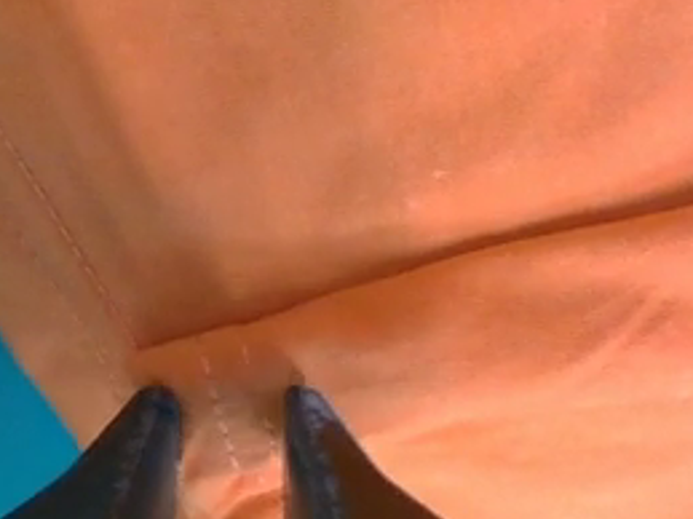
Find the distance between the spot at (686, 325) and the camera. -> 6.0 inches
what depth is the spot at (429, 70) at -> 5.1 inches
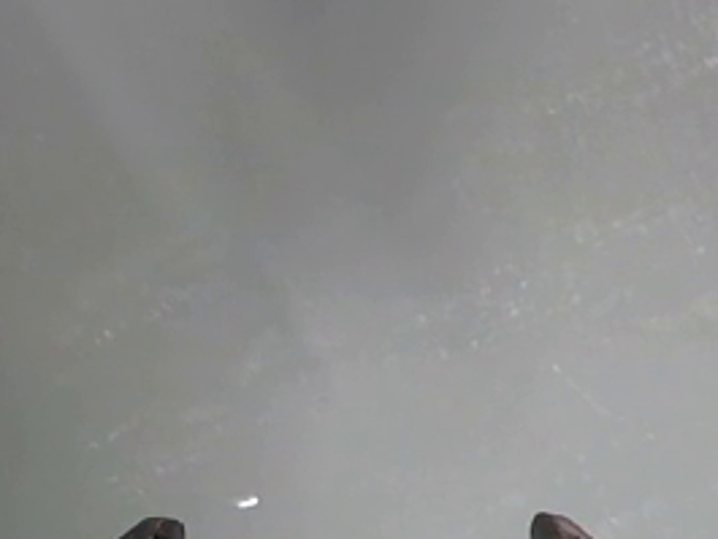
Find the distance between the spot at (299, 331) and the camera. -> 7.8 inches
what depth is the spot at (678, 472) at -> 8.5 inches
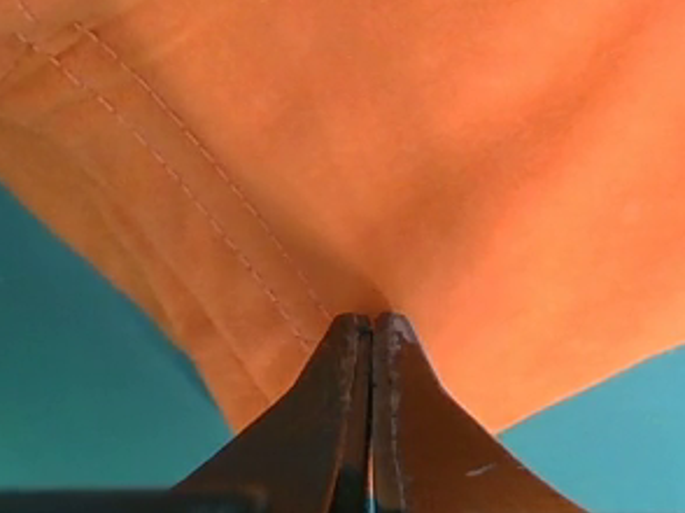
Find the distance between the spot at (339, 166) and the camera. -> 5.6 inches
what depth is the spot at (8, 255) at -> 6.1 inches
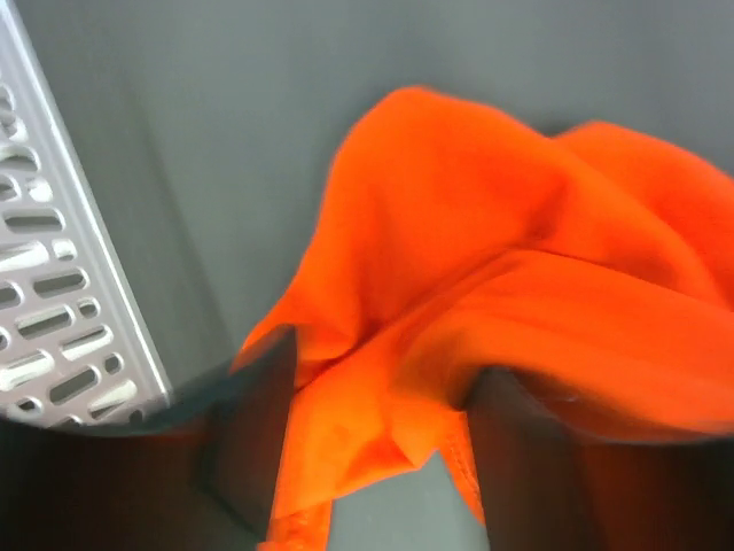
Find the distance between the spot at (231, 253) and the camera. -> 7.7 inches
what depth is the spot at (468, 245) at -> 6.5 inches
